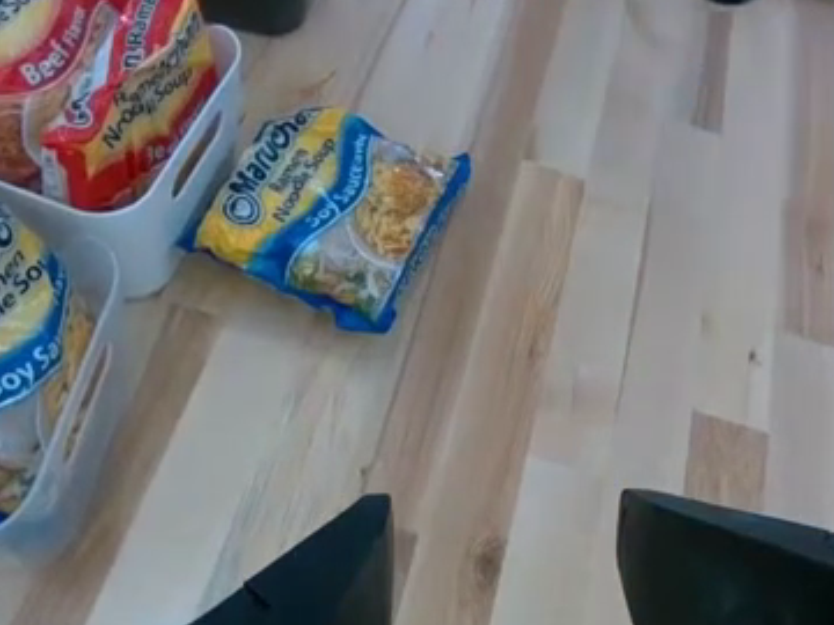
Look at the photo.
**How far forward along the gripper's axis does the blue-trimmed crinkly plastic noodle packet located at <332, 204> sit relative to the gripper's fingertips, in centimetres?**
approx. 32.5 centimetres

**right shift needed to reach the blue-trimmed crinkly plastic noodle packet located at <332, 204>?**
no

